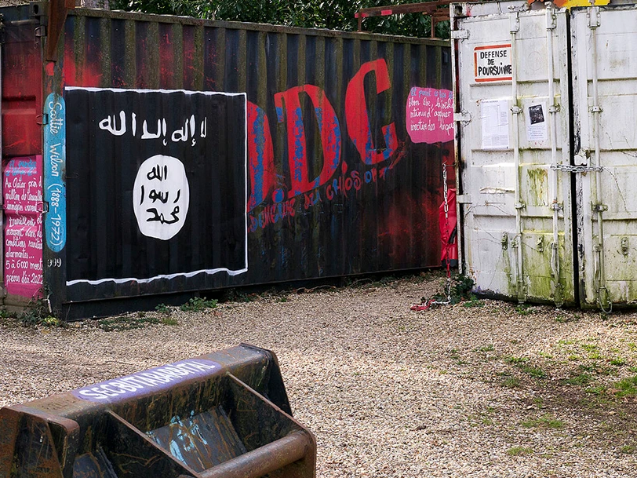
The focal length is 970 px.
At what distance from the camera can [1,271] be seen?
29.7ft

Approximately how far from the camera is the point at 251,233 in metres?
10.2

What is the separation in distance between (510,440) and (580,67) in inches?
167

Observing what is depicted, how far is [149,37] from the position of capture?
9.19 metres

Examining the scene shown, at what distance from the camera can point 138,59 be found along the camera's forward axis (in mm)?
9130

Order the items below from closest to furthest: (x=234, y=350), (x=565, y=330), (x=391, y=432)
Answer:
(x=234, y=350) → (x=391, y=432) → (x=565, y=330)

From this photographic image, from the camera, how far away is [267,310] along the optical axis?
9692 millimetres

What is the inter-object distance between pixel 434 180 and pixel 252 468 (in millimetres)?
8471

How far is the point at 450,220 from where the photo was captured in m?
10.8

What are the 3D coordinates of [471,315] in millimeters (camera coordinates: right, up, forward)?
(1416, -703, 8986)

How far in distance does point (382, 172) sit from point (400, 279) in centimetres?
133

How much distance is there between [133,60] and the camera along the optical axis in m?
9.10

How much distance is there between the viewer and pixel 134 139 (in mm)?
9137

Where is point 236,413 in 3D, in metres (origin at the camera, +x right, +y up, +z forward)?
(-0.36, -0.77, 4.29)

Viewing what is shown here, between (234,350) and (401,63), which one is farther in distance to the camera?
(401,63)

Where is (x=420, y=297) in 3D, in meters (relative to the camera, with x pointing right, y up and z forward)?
(1.09, -0.62, 10.35)

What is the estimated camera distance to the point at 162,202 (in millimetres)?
9389

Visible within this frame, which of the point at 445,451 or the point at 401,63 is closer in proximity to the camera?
the point at 445,451

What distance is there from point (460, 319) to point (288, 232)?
245 centimetres

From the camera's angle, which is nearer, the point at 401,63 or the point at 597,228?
the point at 597,228

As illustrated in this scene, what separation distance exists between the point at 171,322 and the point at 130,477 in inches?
212

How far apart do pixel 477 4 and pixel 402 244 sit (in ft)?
11.0

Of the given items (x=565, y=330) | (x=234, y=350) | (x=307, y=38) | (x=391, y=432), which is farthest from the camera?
(x=307, y=38)
